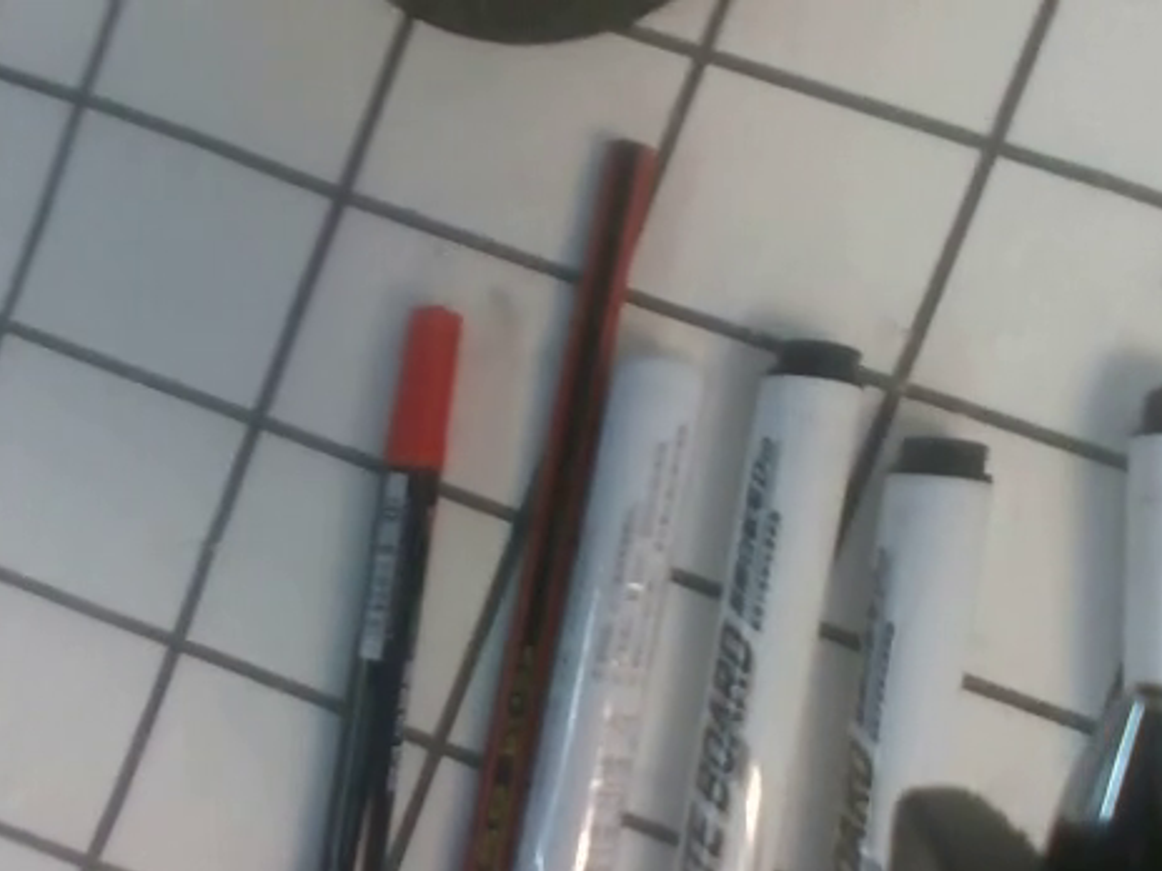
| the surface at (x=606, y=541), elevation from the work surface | 16 mm |
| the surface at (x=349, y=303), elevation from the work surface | 0 mm |
